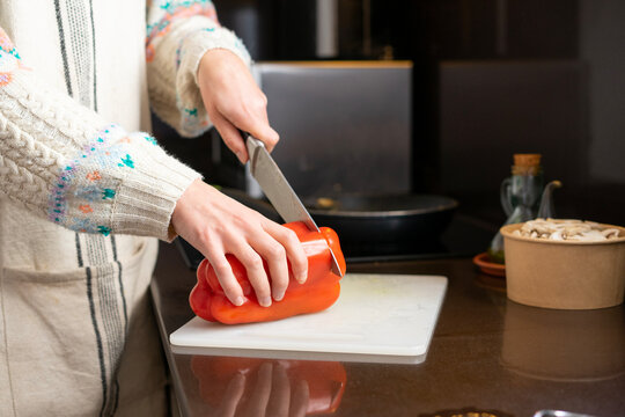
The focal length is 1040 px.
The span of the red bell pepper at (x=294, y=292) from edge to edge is 7.7 centimetres.
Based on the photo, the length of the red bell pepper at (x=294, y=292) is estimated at 13.1 centimetres.
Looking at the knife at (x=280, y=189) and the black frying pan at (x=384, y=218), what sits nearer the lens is the knife.
